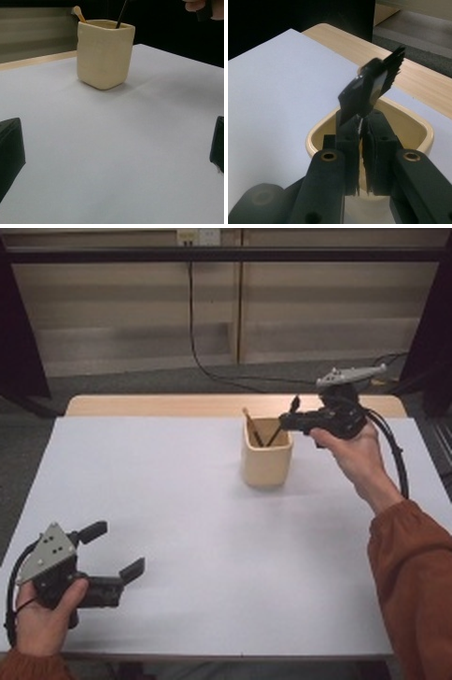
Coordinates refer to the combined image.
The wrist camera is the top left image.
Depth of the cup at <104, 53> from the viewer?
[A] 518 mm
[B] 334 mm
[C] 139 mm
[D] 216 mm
[B]

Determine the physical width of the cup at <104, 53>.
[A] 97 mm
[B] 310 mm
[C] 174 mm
[A]

